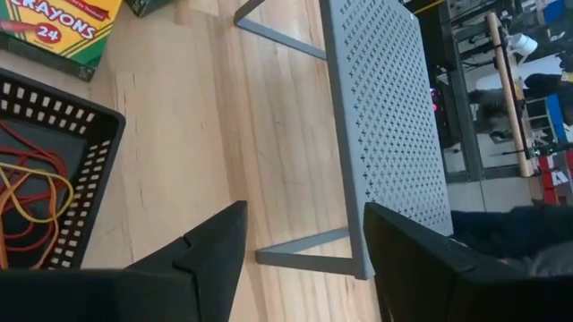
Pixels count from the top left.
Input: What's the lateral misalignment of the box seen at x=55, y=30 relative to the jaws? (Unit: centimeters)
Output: 19.4 cm left, more or less.
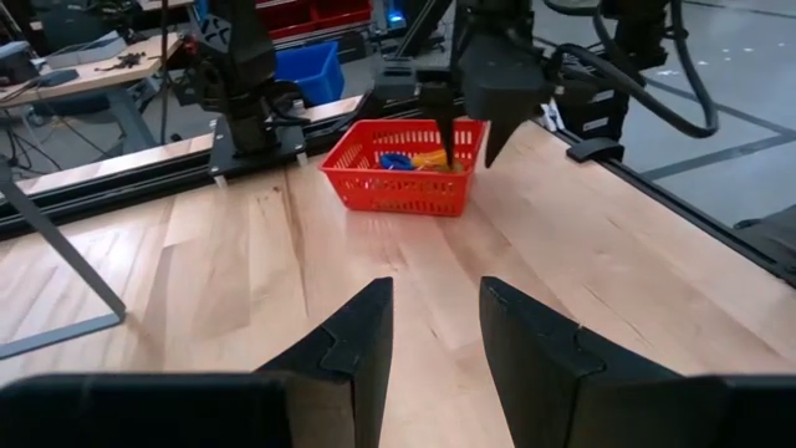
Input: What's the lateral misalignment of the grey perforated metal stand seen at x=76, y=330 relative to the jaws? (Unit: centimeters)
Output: 29.6 cm left, more or less.
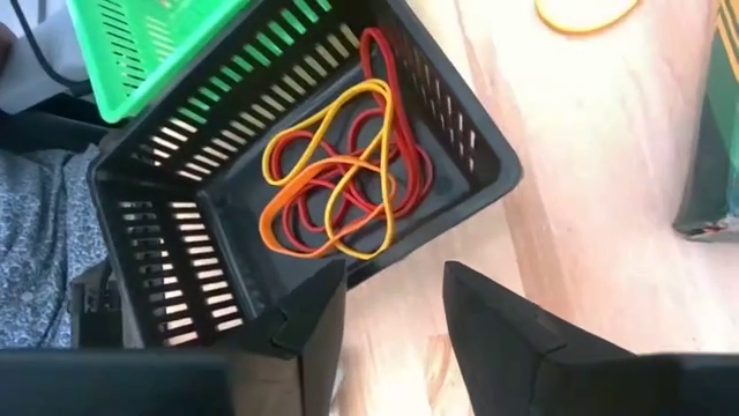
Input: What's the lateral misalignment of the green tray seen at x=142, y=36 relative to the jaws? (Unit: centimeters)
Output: 14.3 cm left, more or less.
